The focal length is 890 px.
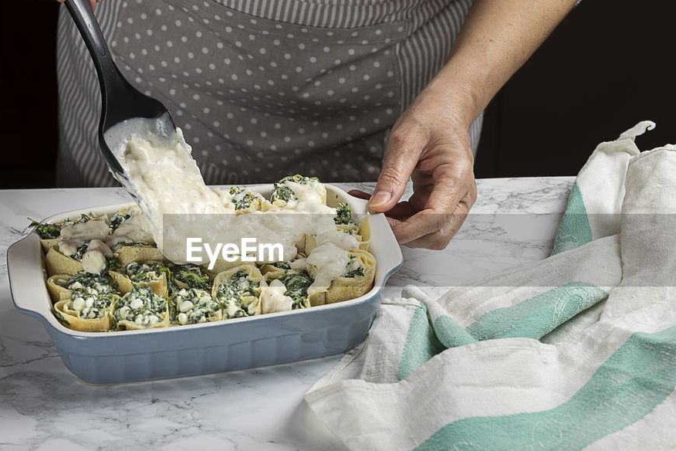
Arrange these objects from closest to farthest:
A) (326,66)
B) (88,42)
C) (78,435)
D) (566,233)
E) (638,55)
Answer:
1. (78,435)
2. (88,42)
3. (566,233)
4. (326,66)
5. (638,55)

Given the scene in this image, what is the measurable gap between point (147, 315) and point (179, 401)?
9cm

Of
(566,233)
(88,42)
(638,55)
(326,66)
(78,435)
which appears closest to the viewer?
(78,435)

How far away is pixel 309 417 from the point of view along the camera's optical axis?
30.5 inches

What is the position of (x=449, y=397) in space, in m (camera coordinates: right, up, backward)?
(0.09, -0.14, -0.71)

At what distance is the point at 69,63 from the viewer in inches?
58.1

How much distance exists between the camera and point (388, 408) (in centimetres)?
74

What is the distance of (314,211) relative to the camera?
93cm

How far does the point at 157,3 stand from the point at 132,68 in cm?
11

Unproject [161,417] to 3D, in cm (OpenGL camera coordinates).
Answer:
(-16, -17, -77)

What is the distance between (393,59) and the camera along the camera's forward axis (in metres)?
1.32

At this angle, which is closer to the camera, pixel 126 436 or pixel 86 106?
pixel 126 436

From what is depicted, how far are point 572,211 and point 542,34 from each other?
327mm

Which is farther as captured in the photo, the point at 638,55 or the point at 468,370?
the point at 638,55

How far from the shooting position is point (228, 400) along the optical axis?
0.80 m

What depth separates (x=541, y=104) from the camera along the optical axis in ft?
8.60

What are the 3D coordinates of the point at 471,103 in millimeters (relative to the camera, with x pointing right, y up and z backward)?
(176, 161, -1176)

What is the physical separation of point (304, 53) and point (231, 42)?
0.36 ft

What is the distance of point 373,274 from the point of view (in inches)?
33.0

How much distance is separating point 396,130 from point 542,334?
1.14 feet

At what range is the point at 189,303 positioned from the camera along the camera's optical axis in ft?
2.57

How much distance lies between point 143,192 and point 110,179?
604 mm

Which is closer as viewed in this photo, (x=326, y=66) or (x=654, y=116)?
(x=326, y=66)
